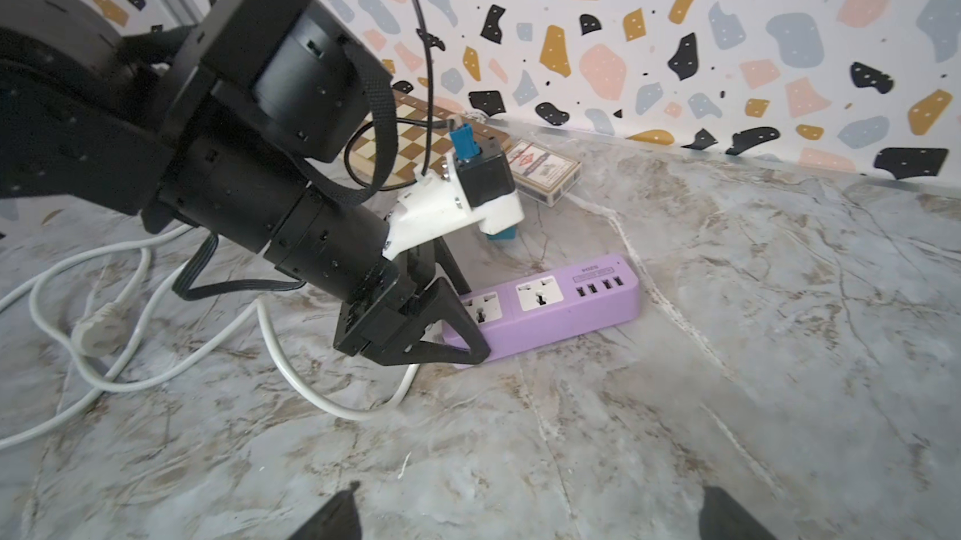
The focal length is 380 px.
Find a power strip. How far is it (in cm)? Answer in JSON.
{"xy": [548, 306], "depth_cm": 29.1}
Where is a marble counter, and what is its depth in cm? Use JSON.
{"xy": [819, 367], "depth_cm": 28.6}
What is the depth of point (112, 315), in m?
0.38
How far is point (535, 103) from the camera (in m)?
0.52
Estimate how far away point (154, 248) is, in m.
0.44
